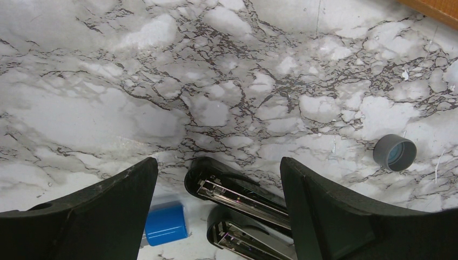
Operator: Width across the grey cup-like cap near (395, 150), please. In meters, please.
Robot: 0.037
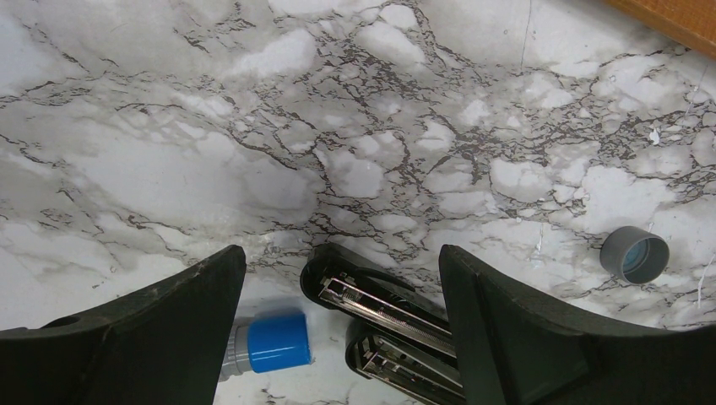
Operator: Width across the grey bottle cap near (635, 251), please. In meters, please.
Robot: 0.037
